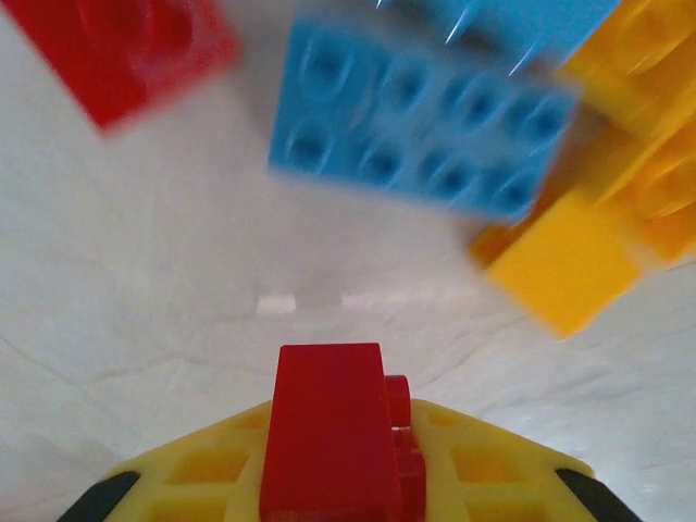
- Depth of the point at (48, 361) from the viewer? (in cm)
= 13.1
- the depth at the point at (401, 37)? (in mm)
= 84
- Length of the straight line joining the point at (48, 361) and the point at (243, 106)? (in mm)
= 99
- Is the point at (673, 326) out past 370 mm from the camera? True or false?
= false
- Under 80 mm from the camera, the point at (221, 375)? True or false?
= false
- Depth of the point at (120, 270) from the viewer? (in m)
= 0.121
